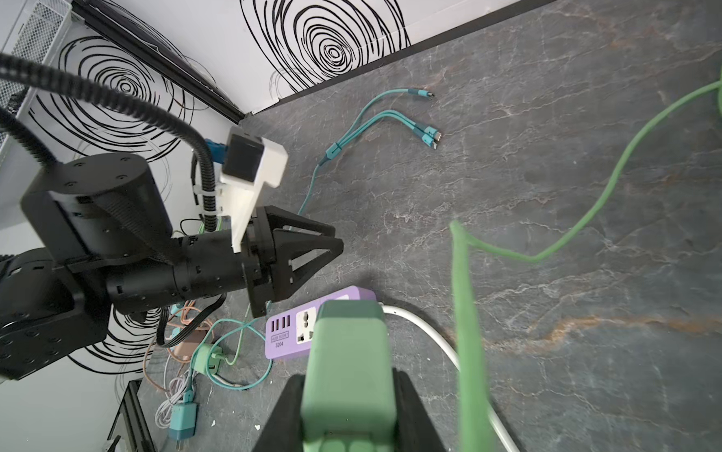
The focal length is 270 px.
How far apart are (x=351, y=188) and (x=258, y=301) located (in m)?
0.200

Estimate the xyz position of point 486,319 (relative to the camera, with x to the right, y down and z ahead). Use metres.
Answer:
(0.103, 0.073, 0.232)

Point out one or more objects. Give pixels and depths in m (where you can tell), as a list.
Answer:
- matching green cable (466,326)
- green plug (346,377): 0.078 m

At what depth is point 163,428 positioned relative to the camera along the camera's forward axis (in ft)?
1.621

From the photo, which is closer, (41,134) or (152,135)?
(41,134)

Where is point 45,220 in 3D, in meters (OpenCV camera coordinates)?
(-0.204, -0.003, 0.164)

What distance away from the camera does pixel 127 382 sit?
0.665m

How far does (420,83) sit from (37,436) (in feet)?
3.341

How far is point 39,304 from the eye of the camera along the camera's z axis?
0.176 m

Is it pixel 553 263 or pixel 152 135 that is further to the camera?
pixel 152 135

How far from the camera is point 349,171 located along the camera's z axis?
1.303 ft

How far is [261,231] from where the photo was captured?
0.244 m

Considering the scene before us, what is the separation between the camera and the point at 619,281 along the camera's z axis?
19.2 centimetres

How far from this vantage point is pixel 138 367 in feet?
2.229

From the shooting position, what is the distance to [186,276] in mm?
225

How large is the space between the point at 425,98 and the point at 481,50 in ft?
0.240

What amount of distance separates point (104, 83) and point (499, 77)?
0.804m

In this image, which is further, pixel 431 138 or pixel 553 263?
pixel 431 138
